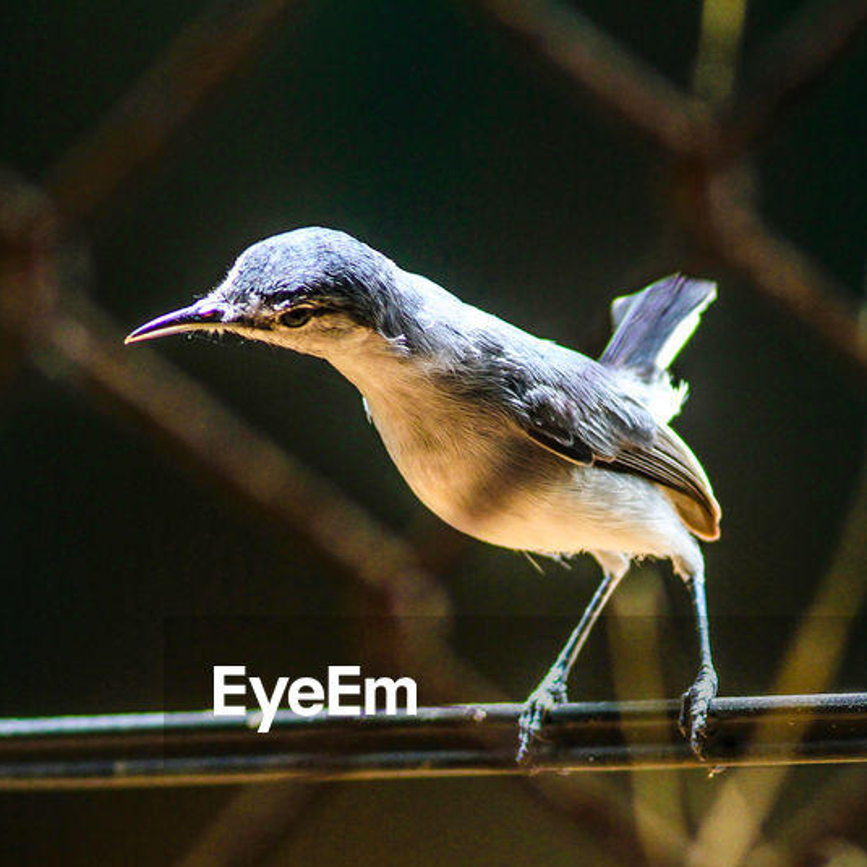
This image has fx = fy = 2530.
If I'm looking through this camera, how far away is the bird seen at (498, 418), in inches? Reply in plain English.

The distance between the lens and the bird seen at (498, 418) is 11.1 in.

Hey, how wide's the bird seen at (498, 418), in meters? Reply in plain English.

From the image, the width of the bird seen at (498, 418) is estimated at 0.037 m.

